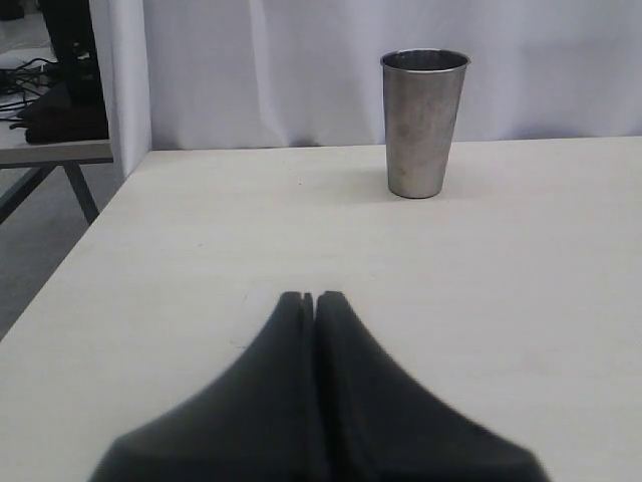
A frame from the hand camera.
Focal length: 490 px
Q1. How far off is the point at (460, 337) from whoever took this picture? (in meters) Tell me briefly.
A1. About 0.37 meters.

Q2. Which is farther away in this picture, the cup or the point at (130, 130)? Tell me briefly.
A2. Farther: the point at (130, 130)

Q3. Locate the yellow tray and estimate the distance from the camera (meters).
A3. I can't answer that: there isn't a yellow tray in the photo.

